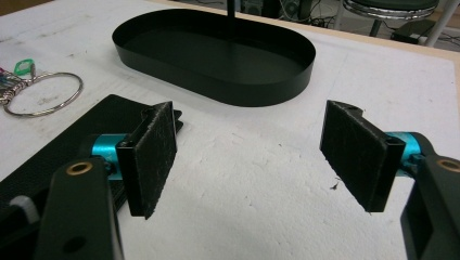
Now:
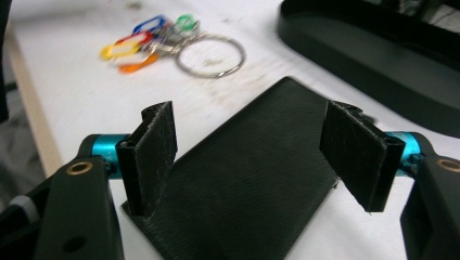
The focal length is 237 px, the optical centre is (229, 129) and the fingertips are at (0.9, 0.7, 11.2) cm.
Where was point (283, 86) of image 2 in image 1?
[106, 103]
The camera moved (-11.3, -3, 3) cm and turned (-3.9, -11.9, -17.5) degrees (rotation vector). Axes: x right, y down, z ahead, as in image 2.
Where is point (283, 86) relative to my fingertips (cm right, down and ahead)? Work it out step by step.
Match in image 1: (106, 103)
Lens distortion: small
Corrected for the turn = (106, 103) rotated by (3.9, 11.9, 17.5) degrees = (176, 63)
Shift in x = 176 − 283 = -107 px
Pixels from centre = 176 − 229 = -53 px
Depth = (focal length × move right − pixels from centre × move ahead) / shift = (237 × (-11.3) − (-53) × 3) / (-107) = (-2678.1 − (-159)) / (-107) = -2519.1 / (-107) = 23.5 cm
Right of the camera = (x − centre x) × depth / focal length = (283 − 229) × 23.5 / 237 = 5.4 cm
Down from the camera = (y − centre y) × depth / focal length = (86 − 129) × 23.5 / 237 = -4.3 cm
From the fingertips = (right, down, depth) − fingertips = (5.4, -4.3, 23.5) − (0.9, 0.7, 11.2) = (4.5, -5.0, 12.3) cm
If I closed now, would that point be between the fingertips? no
